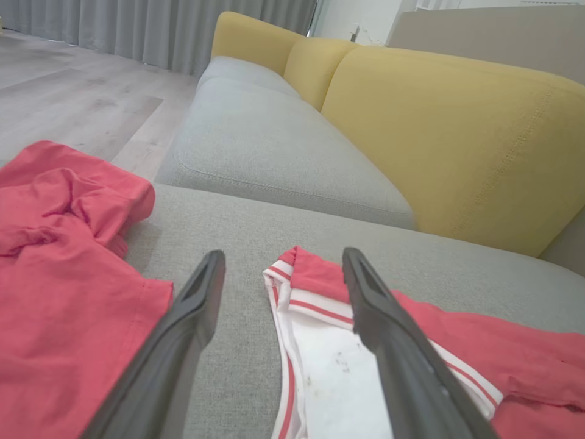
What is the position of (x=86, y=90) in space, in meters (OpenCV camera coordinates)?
(-1.275, -0.801, 1.801)

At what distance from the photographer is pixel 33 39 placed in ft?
8.606

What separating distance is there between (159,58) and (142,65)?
0.251 meters

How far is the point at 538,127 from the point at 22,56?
3018mm

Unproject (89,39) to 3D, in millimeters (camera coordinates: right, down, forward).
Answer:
(-2060, -1829, 2949)

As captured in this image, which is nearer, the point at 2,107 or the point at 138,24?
the point at 2,107

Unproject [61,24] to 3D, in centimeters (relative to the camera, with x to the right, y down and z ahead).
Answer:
(-227.7, -194.0, 283.5)

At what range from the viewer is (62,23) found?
111.52 inches

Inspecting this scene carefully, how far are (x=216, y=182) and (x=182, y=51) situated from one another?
332.9cm

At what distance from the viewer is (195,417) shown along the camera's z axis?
0.154 meters

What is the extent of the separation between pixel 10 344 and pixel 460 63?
3.245ft

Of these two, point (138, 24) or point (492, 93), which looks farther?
point (138, 24)

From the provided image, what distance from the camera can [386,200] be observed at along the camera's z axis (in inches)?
26.15

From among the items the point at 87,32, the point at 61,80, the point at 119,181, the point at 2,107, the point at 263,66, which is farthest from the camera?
the point at 87,32

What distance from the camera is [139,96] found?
2.032 m

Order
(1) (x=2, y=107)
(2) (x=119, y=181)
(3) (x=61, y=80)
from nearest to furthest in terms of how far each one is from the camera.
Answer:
(2) (x=119, y=181) < (1) (x=2, y=107) < (3) (x=61, y=80)

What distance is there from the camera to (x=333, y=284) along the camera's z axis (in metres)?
0.228

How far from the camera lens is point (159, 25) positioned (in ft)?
9.895

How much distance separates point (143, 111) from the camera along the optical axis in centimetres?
176.5

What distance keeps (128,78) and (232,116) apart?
7.047 feet

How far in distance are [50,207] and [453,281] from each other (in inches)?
15.99

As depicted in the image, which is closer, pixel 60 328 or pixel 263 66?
pixel 60 328

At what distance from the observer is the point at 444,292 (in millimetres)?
327
